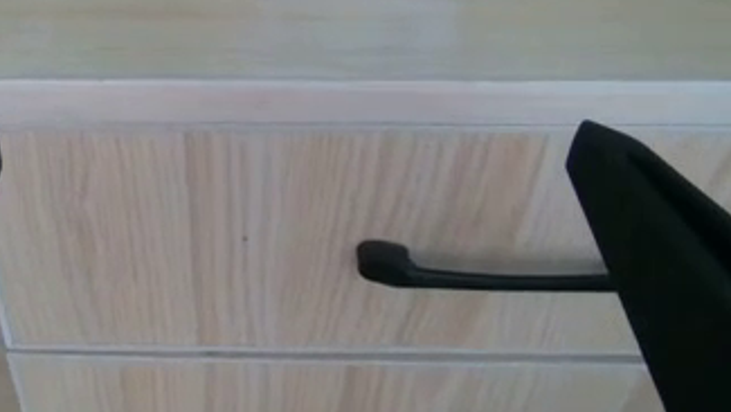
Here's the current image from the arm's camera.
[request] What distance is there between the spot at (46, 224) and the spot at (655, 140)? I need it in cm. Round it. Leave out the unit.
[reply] 23
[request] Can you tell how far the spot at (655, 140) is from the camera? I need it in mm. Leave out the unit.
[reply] 275
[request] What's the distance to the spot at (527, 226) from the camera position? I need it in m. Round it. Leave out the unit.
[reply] 0.29
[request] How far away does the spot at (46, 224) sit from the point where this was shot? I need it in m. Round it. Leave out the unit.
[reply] 0.27
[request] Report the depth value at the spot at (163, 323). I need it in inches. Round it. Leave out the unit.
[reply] 12
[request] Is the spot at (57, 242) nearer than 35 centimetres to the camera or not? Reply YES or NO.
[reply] YES.
